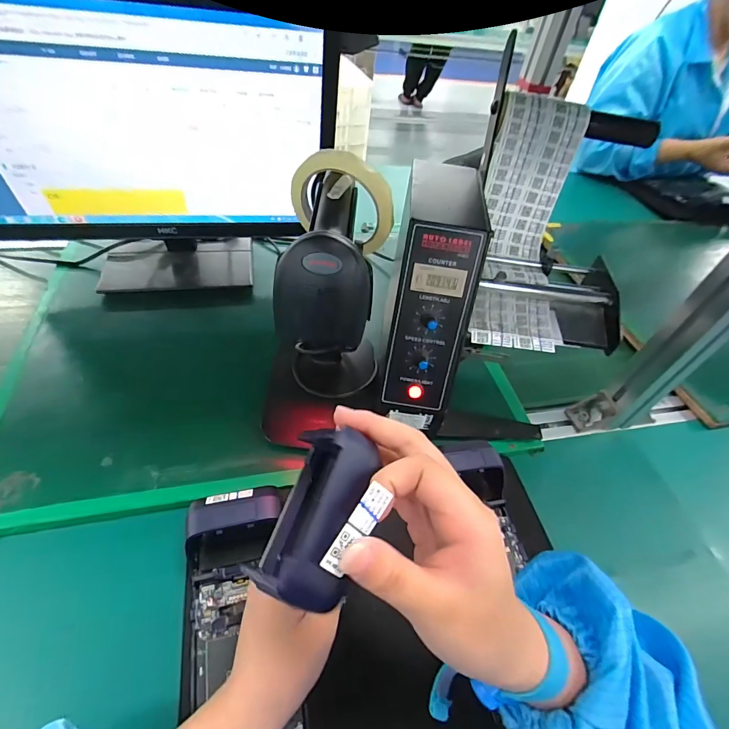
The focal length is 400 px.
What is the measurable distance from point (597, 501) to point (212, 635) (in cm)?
47.1

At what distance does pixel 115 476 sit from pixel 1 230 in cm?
38.5

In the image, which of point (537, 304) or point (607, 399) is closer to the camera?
point (537, 304)

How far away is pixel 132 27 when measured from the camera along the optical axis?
36.6 cm

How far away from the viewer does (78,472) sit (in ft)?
1.261

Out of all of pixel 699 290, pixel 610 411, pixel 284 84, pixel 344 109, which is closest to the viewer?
pixel 699 290

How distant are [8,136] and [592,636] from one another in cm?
67.4

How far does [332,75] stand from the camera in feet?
1.392

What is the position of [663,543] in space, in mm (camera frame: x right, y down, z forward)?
(347, 208, 459)

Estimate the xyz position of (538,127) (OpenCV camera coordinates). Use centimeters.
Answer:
(16.8, -23.0, 38.3)

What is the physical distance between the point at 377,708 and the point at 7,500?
369 mm

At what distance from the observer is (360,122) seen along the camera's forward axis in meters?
1.262

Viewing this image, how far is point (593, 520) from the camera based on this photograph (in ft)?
1.692

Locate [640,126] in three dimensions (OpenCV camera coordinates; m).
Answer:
(0.280, -0.242, 0.402)

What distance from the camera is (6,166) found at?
1.458 ft

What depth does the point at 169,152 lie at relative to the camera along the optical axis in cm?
46.6

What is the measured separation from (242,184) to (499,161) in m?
0.313

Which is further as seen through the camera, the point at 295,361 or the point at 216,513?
the point at 295,361

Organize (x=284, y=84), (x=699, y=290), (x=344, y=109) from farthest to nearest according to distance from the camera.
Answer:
(x=344, y=109)
(x=284, y=84)
(x=699, y=290)

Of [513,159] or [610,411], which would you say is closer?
[513,159]

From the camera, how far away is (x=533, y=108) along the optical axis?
381mm

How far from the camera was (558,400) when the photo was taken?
2.291 ft

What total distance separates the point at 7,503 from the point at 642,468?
67.8 centimetres
